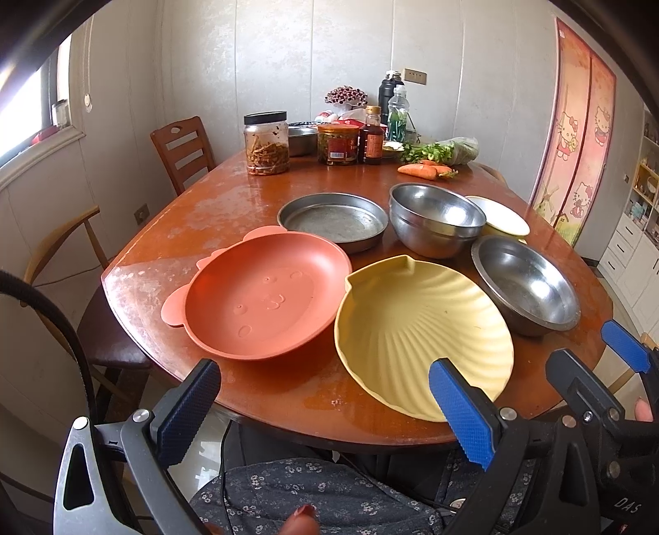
what is distance between the wide bowl near (525,284) and the flat pan near (334,220)
Use m. 0.270 meters
Range to the wide bowl near (525,284) in m? 0.243 meters
how far between the point at (208,231) and the point at (211,145)
Use m. 1.233 meters
Hey, which is nearer the camera, the point at (312,452) or the point at (143,218)? the point at (312,452)
The point at (211,145) is how far from the camera in m? 1.178 meters
depth of the flat pan near (334,220)
Use m. 0.338 meters
How far away from the viewer does the point at (304,176) sit in m? 0.486 meters
Distance from the point at (304,176) to the point at (312,452) in m? 0.507 meters
